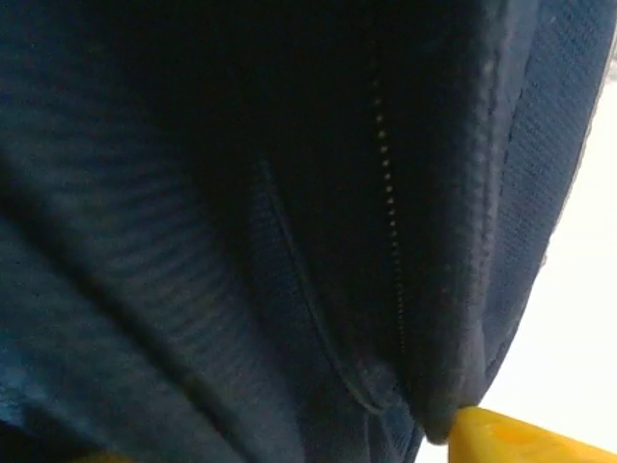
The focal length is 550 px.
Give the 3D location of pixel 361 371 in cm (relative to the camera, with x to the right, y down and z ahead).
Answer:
(0.8, 2.1, 8.0)

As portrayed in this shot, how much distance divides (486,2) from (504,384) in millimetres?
534

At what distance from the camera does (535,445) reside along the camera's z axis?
0.232ft

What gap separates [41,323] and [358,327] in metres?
0.042

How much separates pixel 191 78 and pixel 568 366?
54.2 cm

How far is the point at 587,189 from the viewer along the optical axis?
560 millimetres

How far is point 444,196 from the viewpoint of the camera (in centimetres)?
5.7

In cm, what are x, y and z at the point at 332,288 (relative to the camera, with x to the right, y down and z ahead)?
(0.3, 0.8, 7.3)

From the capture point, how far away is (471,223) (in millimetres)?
60

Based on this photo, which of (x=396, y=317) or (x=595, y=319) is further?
(x=595, y=319)

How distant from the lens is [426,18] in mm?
47

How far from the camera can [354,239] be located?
6.7cm

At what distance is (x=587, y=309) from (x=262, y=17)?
21.71 inches

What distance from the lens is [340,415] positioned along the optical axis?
81 millimetres

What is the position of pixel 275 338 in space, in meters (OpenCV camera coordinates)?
(-0.004, 0.014, 0.070)

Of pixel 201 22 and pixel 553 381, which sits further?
pixel 553 381

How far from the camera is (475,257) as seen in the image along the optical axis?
2.49 inches

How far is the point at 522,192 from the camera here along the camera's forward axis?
0.076 meters

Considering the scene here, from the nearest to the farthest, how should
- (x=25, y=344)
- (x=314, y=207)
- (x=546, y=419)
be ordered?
(x=25, y=344) → (x=314, y=207) → (x=546, y=419)

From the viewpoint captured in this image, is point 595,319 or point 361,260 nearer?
point 361,260

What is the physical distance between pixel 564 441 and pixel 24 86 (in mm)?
75

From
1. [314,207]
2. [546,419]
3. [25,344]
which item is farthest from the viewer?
[546,419]
